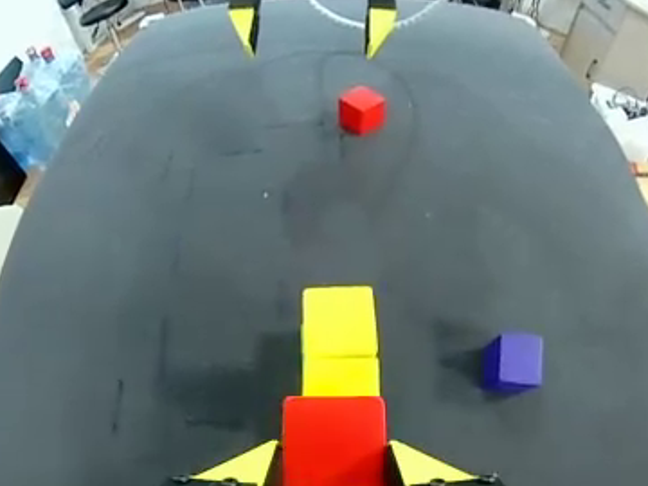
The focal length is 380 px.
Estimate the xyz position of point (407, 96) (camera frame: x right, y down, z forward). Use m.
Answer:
(0.087, -0.159, 0.378)

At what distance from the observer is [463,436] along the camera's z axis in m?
0.203

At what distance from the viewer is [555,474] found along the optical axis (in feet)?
0.596

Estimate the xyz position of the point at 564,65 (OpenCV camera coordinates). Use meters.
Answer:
(0.354, -0.287, 0.446)

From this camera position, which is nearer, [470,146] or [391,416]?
[391,416]

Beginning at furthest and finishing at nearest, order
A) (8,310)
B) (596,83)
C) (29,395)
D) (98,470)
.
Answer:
(596,83) → (8,310) → (29,395) → (98,470)

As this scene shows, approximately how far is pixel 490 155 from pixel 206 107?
11.59 inches

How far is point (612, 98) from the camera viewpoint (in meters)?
1.379

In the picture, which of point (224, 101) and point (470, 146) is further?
point (224, 101)

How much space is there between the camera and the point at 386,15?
0.251 meters

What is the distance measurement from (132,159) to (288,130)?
161 millimetres

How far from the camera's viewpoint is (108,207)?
313 millimetres

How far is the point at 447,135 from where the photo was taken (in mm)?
345

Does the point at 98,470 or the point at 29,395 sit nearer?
the point at 98,470

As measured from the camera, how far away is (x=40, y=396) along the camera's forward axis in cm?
21.8

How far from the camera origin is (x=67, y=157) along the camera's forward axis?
0.364 meters

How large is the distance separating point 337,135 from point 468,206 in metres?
0.135

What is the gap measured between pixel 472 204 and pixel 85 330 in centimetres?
32.9

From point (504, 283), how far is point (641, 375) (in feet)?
0.486

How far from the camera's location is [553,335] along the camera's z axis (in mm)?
236

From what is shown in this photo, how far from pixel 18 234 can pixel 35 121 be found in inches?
58.91

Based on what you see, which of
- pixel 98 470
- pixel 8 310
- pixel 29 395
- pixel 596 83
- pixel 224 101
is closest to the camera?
pixel 98 470

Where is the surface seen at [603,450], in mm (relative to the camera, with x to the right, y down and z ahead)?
(203, 139, 185)
